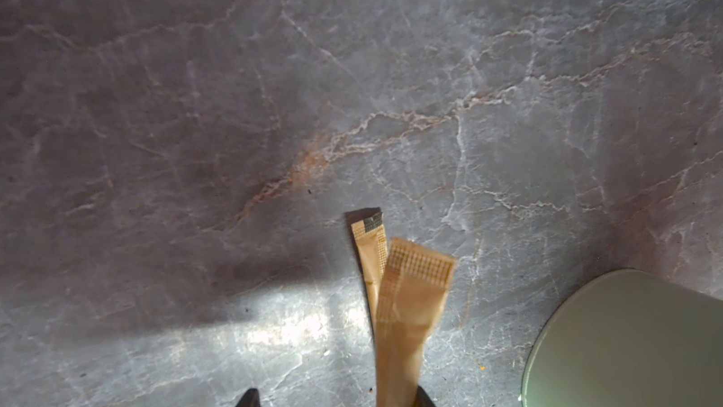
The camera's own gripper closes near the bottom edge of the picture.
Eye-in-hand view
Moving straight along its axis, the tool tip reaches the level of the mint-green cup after 1.6 cm.
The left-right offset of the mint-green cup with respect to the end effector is 12.2 cm to the right.
